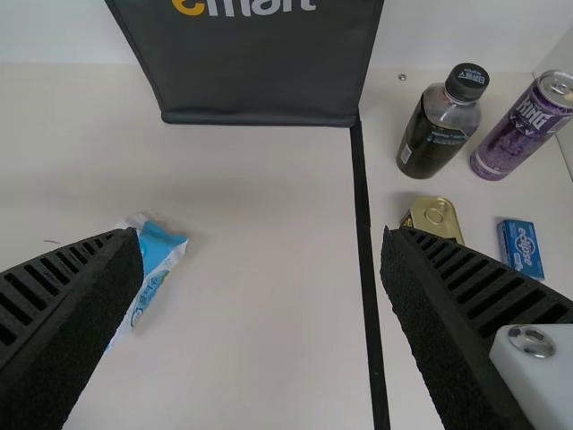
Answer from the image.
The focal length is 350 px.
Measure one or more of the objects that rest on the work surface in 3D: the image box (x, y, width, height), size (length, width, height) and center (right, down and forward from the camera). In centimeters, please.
1. dark plastic bottle: [397, 63, 93, 116], [6.3, 5.8, 16.3], [18.6, -10.1, 43.9] cm

